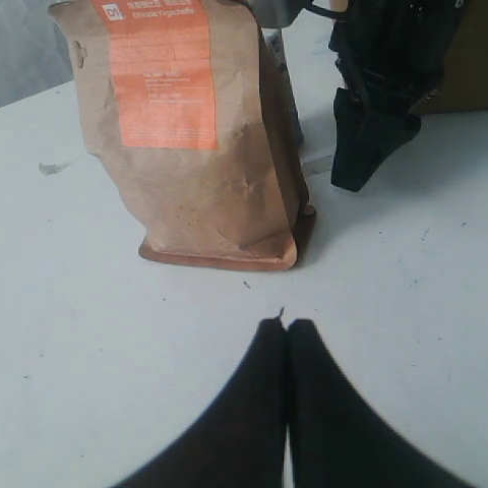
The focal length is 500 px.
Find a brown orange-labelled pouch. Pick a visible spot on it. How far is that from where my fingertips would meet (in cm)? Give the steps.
Where the fingertips would meet: at (286, 354), depth ≈ 12.0 cm
Brown orange-labelled pouch: at (185, 119), depth ≈ 25.0 cm
Ahead = object depth - fingertip depth = 25.0 - 12.0 = 13.0 cm
Right of the fingertips ≈ -4.9 cm
Down from the fingertips ≈ -8.3 cm
Distance = √(ahead² + right² + down²) = √(13.0² + (-4.9)² + (-8.3)²) = 16.2 cm
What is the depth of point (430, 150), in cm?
39.9
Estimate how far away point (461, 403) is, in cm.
23.7
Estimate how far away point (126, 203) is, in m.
0.30
